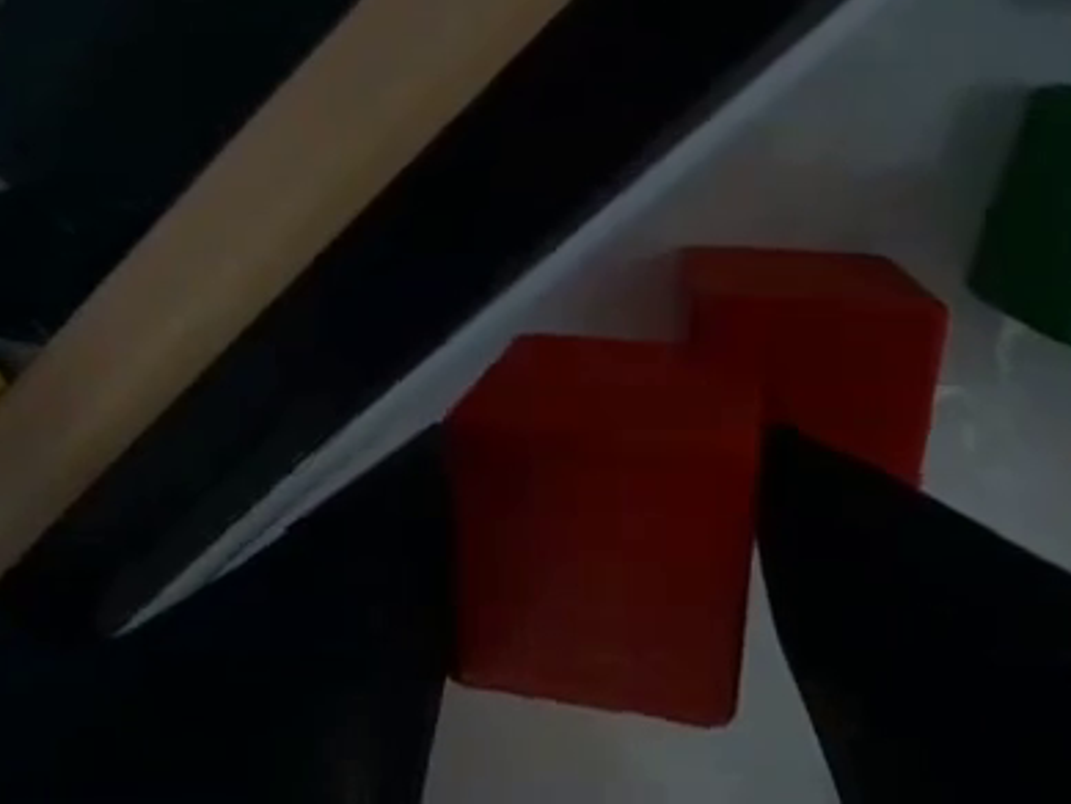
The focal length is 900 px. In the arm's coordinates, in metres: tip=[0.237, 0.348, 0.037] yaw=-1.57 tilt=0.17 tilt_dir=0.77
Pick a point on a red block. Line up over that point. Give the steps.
Red block: at (601, 513)
Where the gripper would land: (623, 473)
Offset right in the image: about -0.002 m
Offset up in the image: about 0.004 m
Image right, in the arm's axes = (cos(yaw), sin(yaw)) = (cos(-1.57), sin(-1.57)) = (0.001, -1.000)
Image up, in the arm's axes = (-sin(yaw), cos(yaw)) = (1.000, 0.001)
Move = offset right * image right + offset up * image up = -0.002 * (0.001, -1.000) + 0.004 * (1.000, 0.001) = (0.004, 0.002) m
Target = tip + move = (0.237, 0.348) + (0.004, 0.002) = (0.241, 0.350) m
Length of the move = sqrt(0.004^2 + 0.002^2) = 0.004 m
Lined up before moving (within 0.02 m)? 0.004 < 0.02, so yes
